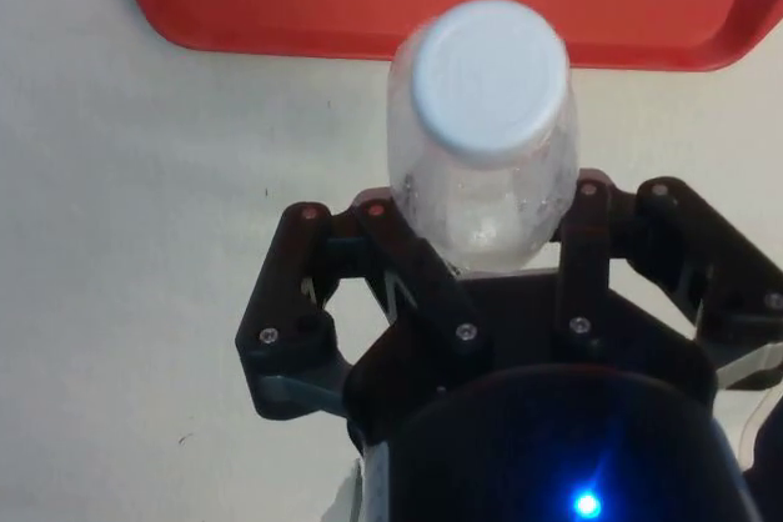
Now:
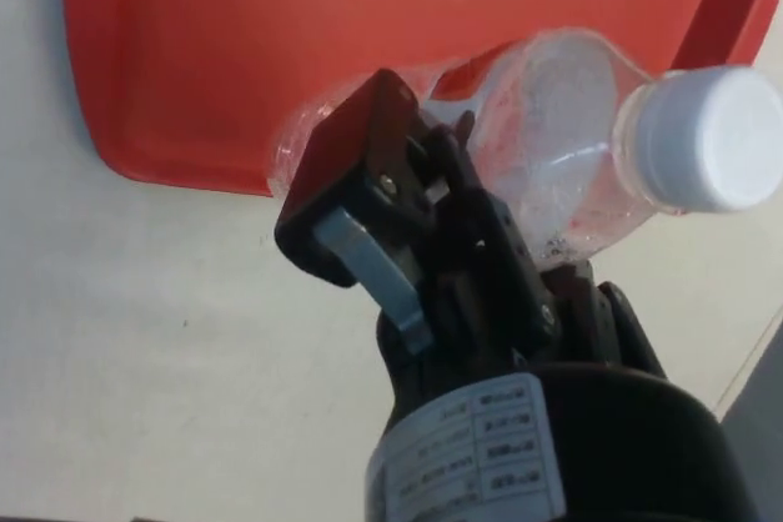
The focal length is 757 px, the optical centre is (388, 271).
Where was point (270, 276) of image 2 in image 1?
[343, 141]
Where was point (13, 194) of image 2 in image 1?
[85, 72]
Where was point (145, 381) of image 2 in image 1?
[238, 247]
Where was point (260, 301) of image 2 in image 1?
[336, 167]
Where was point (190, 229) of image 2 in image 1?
[256, 96]
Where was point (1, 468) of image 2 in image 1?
[124, 327]
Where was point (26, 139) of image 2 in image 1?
[87, 16]
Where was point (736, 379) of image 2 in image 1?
out of view
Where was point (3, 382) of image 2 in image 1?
[111, 251]
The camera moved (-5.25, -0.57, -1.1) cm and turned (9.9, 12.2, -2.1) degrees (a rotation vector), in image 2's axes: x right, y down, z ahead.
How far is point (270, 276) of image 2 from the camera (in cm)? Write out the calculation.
Same point in image 1: (343, 141)
Lens distortion: small
Corrected for the turn = (343, 141) rotated by (-9.9, -12.2, 2.1) degrees = (181, 267)
Parallax in x = 181 - 270 = -89 px
Pixels from centre = 181 - 388 = -207 px
Depth = (focal length * move right - pixels from centre * move ahead) / parallax = (757 * (-5.25) - (-207) * (-1.1)) / (-89) = (-3974.25 - 227.7) / (-89) = -4201.95 / (-89) = 47.2 cm
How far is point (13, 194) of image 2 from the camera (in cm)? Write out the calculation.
Same point in image 1: (85, 72)
Lens distortion: small
Corrected for the turn = (85, 72) rotated by (-9.9, -12.2, 2.1) degrees = (-102, 178)
Parallax in x = -102 - 13 = -115 px
Pixels from centre = -102 - 388 = -490 px
Depth = (focal length * move right - pixels from centre * move ahead) / parallax = (757 * (-5.25) - (-490) * (-1.1)) / (-115) = (-3974.25 - 539) / (-115) = -4513.25 / (-115) = 39.2 cm
